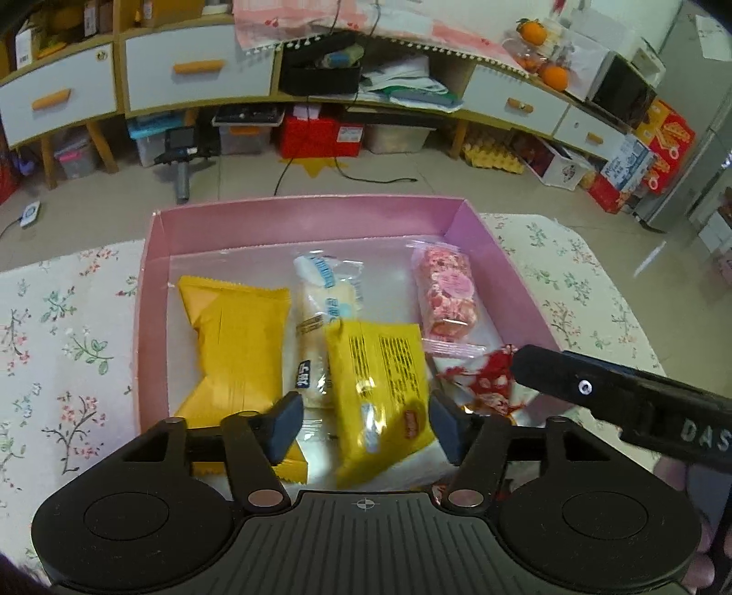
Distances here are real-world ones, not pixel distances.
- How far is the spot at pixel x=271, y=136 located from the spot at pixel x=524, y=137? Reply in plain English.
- roughly 108cm
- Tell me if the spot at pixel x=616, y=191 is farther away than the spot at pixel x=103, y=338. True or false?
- True
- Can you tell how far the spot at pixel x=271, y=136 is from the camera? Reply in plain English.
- Its depth is about 87cm.
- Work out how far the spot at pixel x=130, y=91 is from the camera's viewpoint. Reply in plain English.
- Close to 52cm.
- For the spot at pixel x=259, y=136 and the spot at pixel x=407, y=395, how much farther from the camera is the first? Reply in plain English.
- The gap is 65cm.
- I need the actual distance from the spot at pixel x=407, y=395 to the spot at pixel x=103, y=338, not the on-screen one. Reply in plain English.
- approx 20cm
